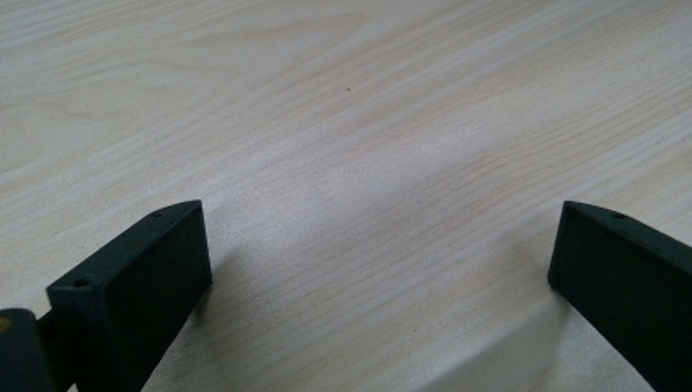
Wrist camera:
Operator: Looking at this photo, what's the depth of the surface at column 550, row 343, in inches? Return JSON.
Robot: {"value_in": 4.9}
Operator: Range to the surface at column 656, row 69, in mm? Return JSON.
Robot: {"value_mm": 182}
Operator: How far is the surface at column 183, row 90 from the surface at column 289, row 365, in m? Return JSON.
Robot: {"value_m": 0.138}
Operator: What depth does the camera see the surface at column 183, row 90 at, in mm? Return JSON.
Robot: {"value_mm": 176}
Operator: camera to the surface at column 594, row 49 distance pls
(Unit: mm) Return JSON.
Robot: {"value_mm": 189}
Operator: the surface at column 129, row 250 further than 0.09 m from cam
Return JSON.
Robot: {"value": false}
